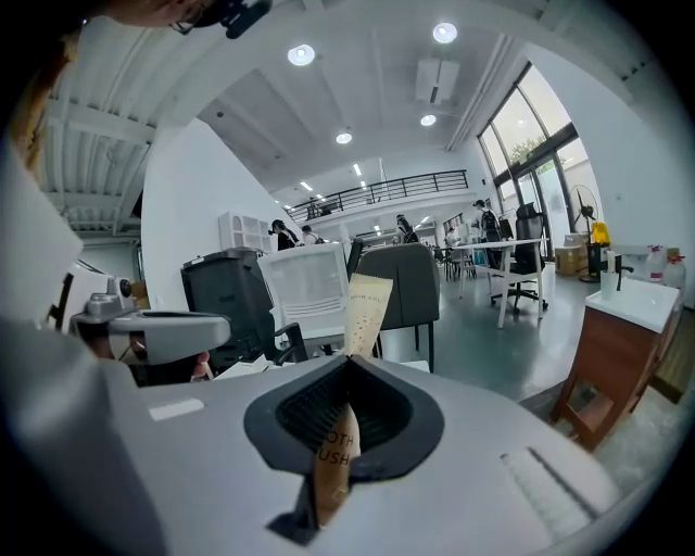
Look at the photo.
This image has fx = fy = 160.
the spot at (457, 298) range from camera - 2.12 m.
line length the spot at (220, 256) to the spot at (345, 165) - 5.88 m.
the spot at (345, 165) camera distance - 5.29 m.
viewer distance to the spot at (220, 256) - 0.91 m.
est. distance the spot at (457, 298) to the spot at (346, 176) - 5.74 m.
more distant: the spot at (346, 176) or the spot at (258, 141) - The spot at (346, 176).
